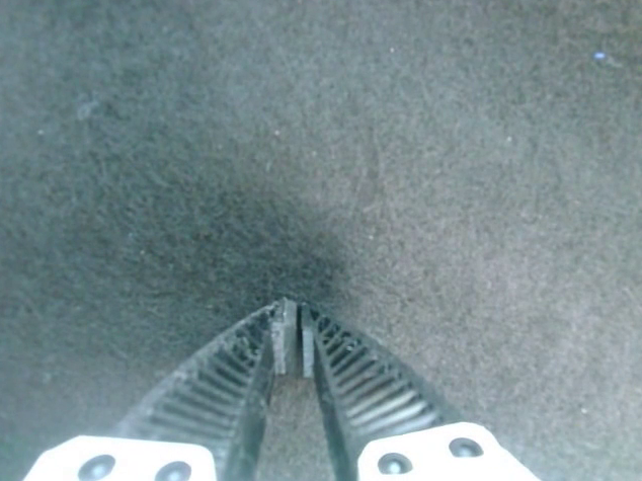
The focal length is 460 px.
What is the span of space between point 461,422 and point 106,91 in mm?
133

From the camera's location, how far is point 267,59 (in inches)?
5.50

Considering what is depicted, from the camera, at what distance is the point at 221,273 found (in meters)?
0.147

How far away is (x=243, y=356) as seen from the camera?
0.354ft

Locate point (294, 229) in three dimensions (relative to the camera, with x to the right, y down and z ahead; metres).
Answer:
(-0.009, -0.004, 0.146)

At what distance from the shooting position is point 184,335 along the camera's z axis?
149mm

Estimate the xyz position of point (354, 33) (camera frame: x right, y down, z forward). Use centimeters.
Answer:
(1.0, -6.3, 13.9)

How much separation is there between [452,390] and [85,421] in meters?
0.122

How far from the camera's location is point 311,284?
0.148 metres

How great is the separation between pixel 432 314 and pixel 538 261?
0.126 ft

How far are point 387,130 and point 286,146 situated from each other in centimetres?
3.2

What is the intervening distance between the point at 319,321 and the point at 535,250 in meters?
0.077

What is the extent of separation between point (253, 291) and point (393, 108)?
2.87 inches

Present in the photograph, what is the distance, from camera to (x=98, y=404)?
152 millimetres

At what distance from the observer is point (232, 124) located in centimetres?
14.2

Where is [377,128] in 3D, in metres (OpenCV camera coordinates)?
(0.018, -0.035, 0.143)

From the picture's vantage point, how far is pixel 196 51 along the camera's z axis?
0.456 ft

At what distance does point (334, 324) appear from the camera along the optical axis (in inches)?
4.76
